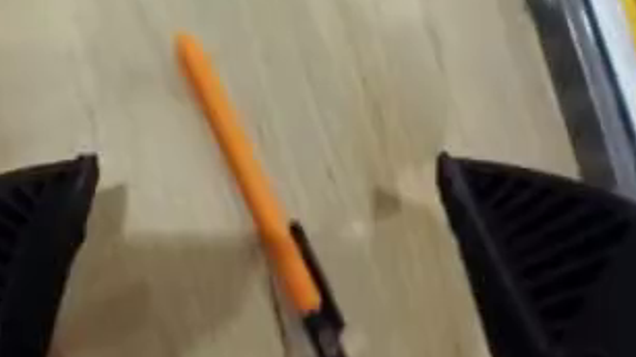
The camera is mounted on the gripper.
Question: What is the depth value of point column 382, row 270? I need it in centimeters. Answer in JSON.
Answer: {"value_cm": 30.5}

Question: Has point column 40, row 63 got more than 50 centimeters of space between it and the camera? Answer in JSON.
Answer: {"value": false}

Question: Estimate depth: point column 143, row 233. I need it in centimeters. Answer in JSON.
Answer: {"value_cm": 28.3}

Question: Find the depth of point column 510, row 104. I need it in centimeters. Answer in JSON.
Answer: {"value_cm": 32.1}

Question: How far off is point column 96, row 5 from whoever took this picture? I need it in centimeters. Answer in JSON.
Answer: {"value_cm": 28.2}

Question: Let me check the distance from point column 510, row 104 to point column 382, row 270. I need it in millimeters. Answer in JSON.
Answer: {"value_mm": 88}

